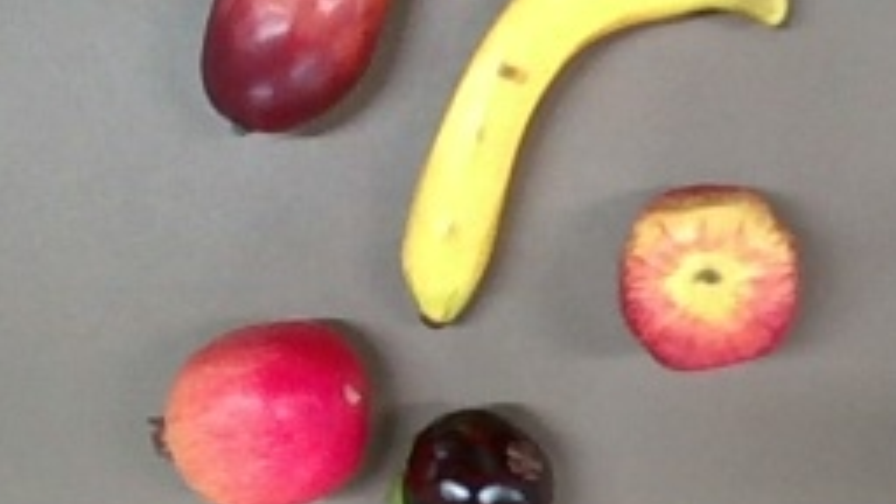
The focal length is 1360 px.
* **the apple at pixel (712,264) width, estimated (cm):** 6.5
